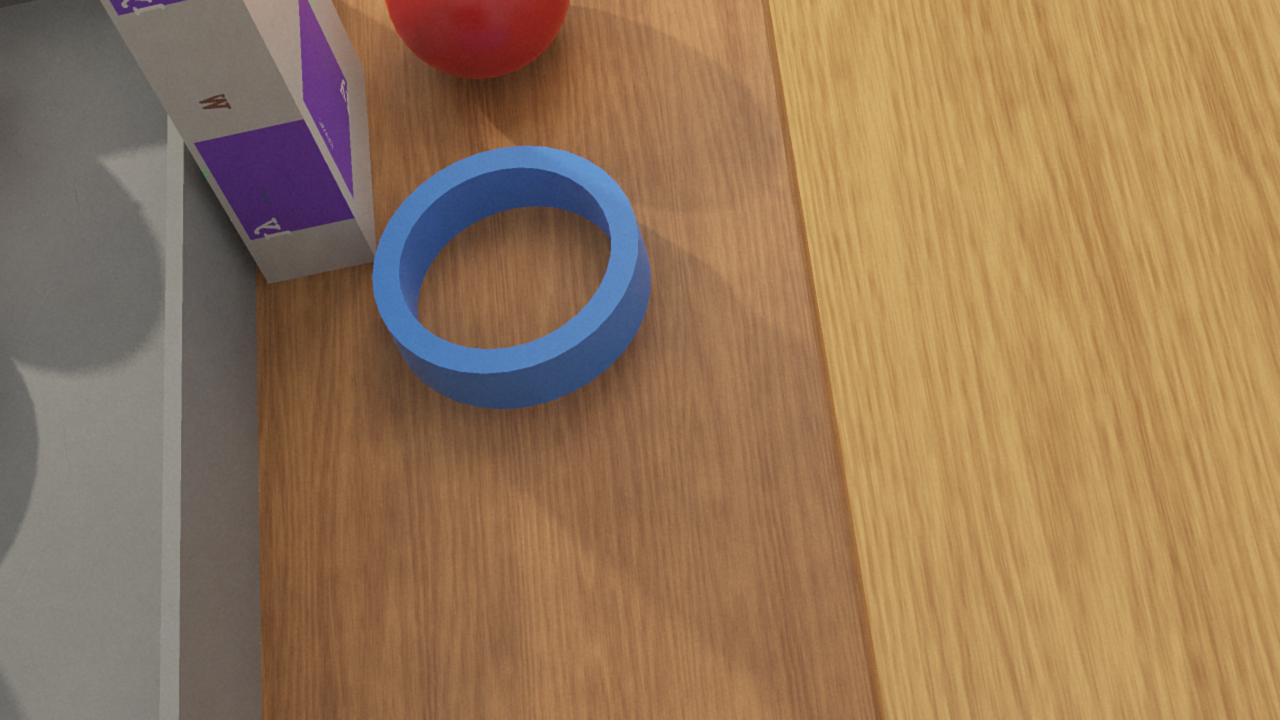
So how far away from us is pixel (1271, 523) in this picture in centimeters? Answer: 139.5
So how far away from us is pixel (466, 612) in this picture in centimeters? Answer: 74.6
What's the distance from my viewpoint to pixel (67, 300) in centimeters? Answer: 84.3
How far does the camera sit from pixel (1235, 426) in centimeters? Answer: 143.4
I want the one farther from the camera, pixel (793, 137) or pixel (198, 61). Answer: pixel (793, 137)
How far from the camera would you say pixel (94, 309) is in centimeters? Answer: 83.8
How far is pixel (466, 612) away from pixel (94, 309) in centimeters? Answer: 19.9
